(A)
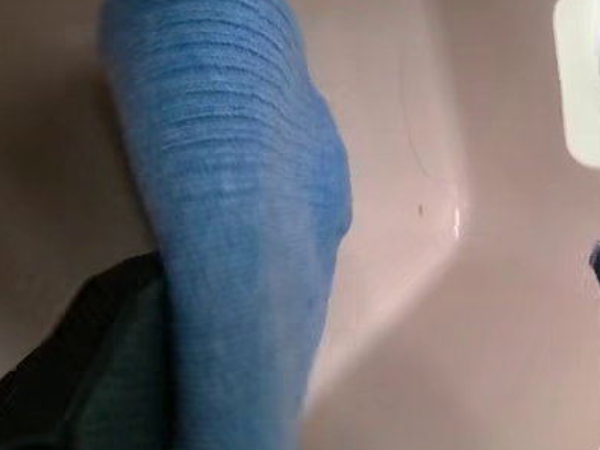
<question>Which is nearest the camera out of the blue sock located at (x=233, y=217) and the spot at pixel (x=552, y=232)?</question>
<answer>the blue sock located at (x=233, y=217)</answer>
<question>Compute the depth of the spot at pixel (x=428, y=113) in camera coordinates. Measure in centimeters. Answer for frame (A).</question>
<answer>~23.7 cm</answer>
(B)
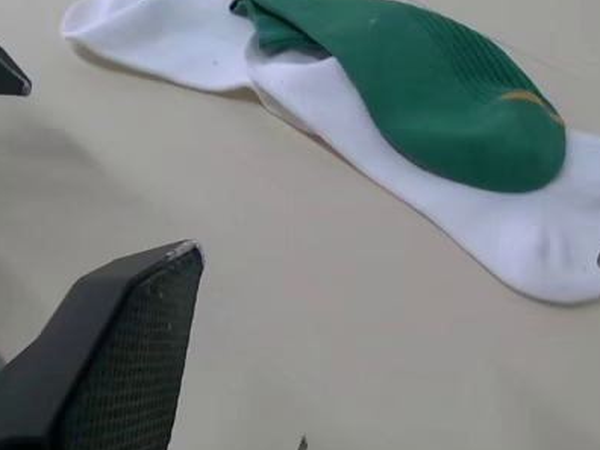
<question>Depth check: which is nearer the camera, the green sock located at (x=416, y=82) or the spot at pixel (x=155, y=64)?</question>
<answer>the green sock located at (x=416, y=82)</answer>
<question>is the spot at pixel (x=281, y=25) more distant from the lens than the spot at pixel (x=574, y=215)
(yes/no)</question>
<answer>yes</answer>
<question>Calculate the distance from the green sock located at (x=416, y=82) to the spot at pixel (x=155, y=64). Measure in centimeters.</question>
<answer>~13.3 cm</answer>
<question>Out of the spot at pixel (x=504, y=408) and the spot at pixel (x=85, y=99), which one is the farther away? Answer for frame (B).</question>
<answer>the spot at pixel (x=85, y=99)</answer>
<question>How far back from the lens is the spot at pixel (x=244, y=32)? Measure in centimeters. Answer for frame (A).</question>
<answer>~8.5 cm</answer>
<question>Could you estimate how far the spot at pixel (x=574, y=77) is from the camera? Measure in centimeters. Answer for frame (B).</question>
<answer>~28.3 cm</answer>
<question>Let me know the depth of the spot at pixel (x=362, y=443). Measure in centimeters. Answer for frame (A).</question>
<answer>~19.6 cm</answer>
